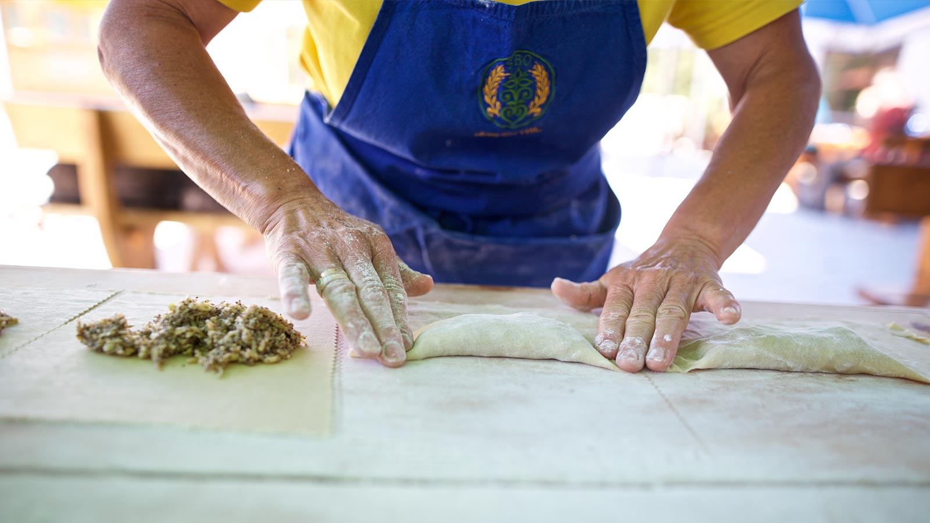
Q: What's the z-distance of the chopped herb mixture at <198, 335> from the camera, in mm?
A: approximately 532 millimeters
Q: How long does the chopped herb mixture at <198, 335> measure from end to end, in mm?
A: approximately 170 millimeters
